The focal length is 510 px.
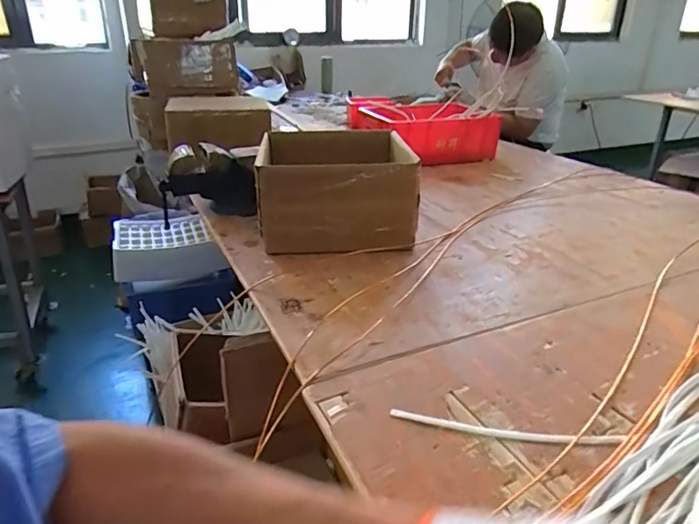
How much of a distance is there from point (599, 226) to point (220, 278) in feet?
4.01

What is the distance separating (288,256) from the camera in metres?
1.02

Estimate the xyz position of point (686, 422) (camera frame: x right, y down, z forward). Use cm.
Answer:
(38.6, 18.4, 58.7)

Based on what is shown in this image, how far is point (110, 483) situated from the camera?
276 mm

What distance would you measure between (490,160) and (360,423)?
1372 mm

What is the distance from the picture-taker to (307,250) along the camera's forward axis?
1.02 metres

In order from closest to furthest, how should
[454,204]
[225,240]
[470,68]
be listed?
1. [225,240]
2. [454,204]
3. [470,68]

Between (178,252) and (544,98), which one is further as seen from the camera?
(544,98)

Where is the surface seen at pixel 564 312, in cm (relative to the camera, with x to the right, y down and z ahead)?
(35.5, 8.4, 84.7)

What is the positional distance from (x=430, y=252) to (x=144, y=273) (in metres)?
1.11

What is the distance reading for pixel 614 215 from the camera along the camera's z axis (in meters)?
1.26

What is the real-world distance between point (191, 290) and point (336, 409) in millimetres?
1272

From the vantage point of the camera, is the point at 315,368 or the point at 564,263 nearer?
the point at 315,368

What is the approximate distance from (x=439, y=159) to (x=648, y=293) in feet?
3.00

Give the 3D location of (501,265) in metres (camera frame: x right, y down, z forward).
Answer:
(0.297, 0.006, 1.001)

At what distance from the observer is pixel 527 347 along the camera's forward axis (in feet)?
2.46

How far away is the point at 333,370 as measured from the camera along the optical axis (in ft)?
2.27

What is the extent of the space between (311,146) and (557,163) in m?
1.00

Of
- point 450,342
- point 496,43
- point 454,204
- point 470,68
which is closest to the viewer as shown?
point 450,342

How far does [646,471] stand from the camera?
52.4 centimetres

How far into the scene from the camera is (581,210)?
1276 mm

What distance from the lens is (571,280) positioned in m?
0.96

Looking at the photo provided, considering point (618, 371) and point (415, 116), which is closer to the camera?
point (618, 371)
